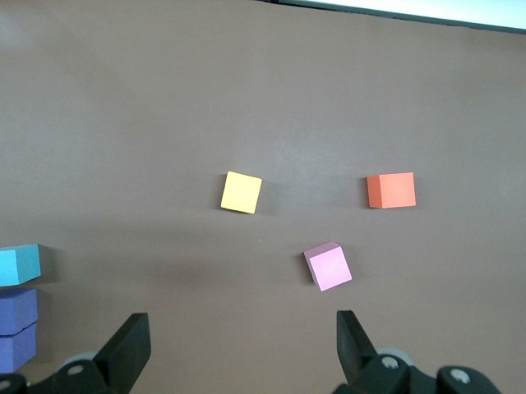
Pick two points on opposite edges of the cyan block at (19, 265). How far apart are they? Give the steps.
Actual span ≈ 6.4 cm
Edges: (17, 246), (21, 283)
Span in pixels = sqrt((21 - 17)^2 + (283 - 246)^2) = 37 px
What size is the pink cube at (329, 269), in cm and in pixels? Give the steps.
Actual span ≈ 7.3 cm
Edges: (320, 245), (335, 285)
Span in pixels = sqrt((335 - 320)^2 + (285 - 245)^2) = 43 px
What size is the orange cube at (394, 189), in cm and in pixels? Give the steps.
Actual span ≈ 8.0 cm
Edges: (368, 192), (414, 188)
Span in pixels = sqrt((414 - 368)^2 + (192 - 188)^2) = 46 px
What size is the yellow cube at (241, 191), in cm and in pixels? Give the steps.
Actual span ≈ 6.1 cm
Edges: (237, 210), (245, 175)
Span in pixels = sqrt((245 - 237)^2 + (210 - 175)^2) = 36 px
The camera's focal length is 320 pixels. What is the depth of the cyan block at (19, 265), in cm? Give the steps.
Distance from the camera = focal length * actual span / span in pixels = 320 * 6.4 / 37 = 55.4 cm
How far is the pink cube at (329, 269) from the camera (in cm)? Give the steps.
Distance from the camera = focal length * actual span / span in pixels = 320 * 7.3 / 43 = 54.3 cm
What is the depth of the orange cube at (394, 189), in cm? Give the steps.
Distance from the camera = focal length * actual span / span in pixels = 320 * 8.0 / 46 = 55.7 cm
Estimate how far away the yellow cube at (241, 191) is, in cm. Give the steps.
Distance from the camera = focal length * actual span / span in pixels = 320 * 6.1 / 36 = 54.2 cm
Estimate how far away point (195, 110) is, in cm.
59.2
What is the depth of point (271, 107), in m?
0.600
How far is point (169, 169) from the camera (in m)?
0.591
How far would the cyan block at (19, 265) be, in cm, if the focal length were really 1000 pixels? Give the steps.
Distance from the camera = focal length * actual span / span in pixels = 1000 * 6.4 / 37 = 173.0 cm
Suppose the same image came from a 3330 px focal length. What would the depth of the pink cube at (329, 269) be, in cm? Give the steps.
Distance from the camera = focal length * actual span / span in pixels = 3330 * 7.3 / 43 = 565.3 cm
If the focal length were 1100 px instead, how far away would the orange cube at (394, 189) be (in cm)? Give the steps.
Distance from the camera = focal length * actual span / span in pixels = 1100 * 8.0 / 46 = 191.3 cm
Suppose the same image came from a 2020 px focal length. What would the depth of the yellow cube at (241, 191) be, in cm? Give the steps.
Distance from the camera = focal length * actual span / span in pixels = 2020 * 6.1 / 36 = 342.3 cm
